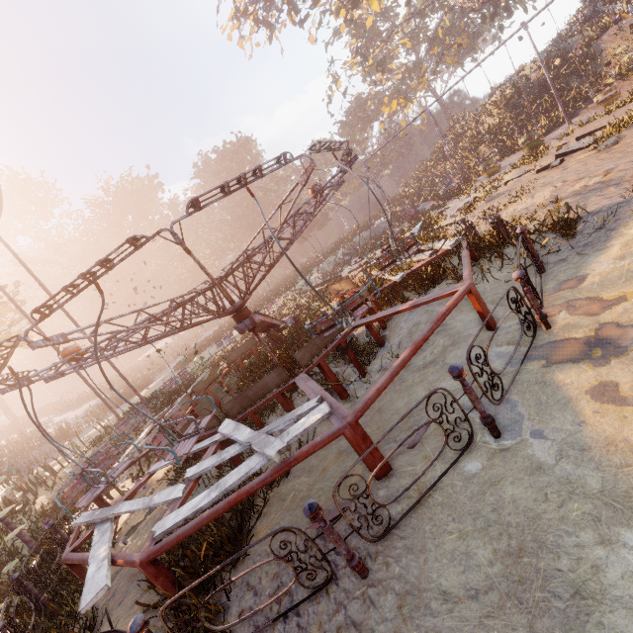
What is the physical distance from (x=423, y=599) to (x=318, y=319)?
346cm

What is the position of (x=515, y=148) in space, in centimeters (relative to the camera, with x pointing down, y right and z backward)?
(-1170, 1391, -2209)

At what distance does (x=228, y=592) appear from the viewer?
3850 millimetres

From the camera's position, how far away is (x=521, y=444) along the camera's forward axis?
129 inches

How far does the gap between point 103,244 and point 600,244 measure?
69.4 m

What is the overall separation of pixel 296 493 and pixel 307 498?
0.41m

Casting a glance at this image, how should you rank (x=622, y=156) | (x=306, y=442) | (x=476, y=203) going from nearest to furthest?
(x=306, y=442) < (x=622, y=156) < (x=476, y=203)

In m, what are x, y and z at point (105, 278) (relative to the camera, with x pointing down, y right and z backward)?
(-6.69, -37.09, -55.59)

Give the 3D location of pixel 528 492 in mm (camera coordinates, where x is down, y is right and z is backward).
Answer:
(1574, 1902, -2838)

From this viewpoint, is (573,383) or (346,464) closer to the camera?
(573,383)

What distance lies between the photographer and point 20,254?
47.9m

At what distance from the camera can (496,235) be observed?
8.12m

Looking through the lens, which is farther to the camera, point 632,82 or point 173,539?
point 632,82

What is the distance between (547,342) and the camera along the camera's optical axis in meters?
4.31

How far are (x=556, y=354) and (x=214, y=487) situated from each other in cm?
486

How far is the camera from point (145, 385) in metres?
31.4

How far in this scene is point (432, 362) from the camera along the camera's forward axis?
18.3 feet

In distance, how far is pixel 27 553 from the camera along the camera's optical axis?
10.5 metres

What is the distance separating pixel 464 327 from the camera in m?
5.93

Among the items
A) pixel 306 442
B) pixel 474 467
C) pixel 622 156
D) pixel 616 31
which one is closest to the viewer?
pixel 474 467

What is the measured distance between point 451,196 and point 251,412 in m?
23.8

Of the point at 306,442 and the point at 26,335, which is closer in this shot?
the point at 26,335

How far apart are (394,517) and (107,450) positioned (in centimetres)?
573
